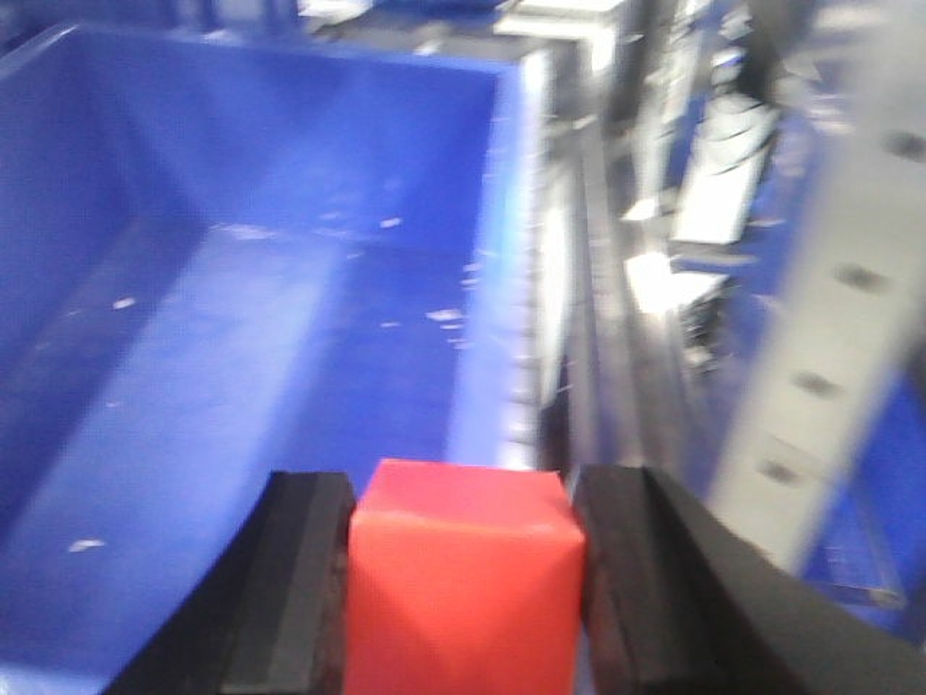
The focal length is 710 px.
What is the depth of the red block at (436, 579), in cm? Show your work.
True span: about 3.2 cm
Edges: (349, 577), (580, 583)
Span in pixels = sqrt((580 - 349)^2 + (583 - 577)^2) = 231 px
Depth = focal length * true span / span in pixels = 710 * 3.2 / 231 = 9.8 cm
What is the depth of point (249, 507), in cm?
43.3
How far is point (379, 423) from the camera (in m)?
0.488
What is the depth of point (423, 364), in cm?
53.2
